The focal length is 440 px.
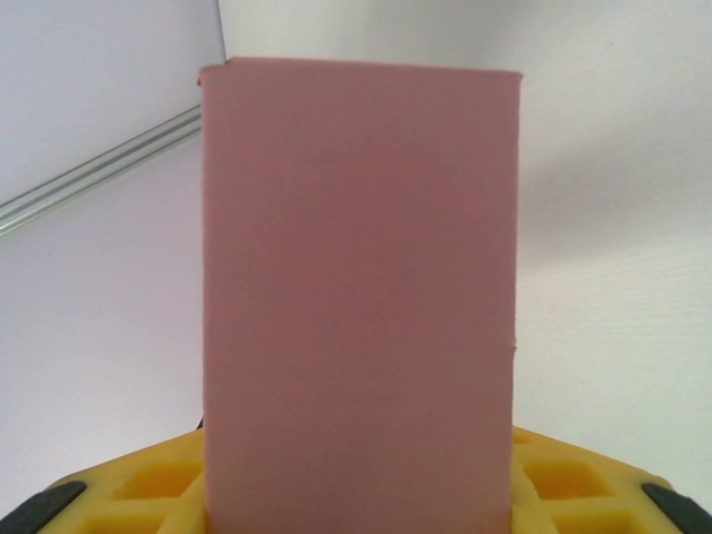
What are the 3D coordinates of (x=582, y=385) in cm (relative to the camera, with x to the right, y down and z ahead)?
(16.9, 9.0, 32.5)

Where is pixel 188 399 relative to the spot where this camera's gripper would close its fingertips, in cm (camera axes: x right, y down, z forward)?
(-29.2, 19.3, 64.7)

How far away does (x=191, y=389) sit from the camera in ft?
2.440

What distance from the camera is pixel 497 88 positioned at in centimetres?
5.7

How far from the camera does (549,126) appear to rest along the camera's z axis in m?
0.213

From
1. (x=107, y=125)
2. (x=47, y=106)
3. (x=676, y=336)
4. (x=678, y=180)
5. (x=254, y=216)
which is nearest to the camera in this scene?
(x=254, y=216)

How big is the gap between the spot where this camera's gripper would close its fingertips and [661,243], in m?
0.177

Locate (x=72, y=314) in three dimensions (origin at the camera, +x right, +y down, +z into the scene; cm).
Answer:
(-47.5, 8.0, 71.7)

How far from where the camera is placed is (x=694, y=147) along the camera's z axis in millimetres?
160

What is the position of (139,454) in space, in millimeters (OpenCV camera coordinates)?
(-36, 31, 70)

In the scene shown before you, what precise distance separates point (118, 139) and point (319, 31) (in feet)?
1.601

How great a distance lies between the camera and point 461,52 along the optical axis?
23.4 cm

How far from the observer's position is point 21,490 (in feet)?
2.214

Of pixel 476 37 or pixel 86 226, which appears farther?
pixel 86 226

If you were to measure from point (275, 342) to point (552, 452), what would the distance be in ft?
0.163

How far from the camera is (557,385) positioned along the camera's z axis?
1.174 ft

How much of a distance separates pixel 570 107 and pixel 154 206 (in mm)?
728

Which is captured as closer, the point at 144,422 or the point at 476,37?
the point at 476,37

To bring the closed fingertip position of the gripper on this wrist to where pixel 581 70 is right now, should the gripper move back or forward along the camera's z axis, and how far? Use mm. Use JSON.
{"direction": "forward", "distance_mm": 88}

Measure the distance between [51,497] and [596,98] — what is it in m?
0.215

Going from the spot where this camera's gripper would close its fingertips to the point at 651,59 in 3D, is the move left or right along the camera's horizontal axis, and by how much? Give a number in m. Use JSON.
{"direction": "right", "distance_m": 0.105}

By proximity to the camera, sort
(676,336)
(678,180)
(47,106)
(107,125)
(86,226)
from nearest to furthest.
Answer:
(678,180)
(676,336)
(47,106)
(107,125)
(86,226)

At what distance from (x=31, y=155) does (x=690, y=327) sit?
74.3cm

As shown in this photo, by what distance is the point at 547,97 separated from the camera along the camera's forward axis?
204 millimetres

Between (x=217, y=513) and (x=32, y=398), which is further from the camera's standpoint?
(x=32, y=398)

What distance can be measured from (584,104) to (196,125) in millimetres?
730

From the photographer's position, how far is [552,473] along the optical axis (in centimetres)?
6.6
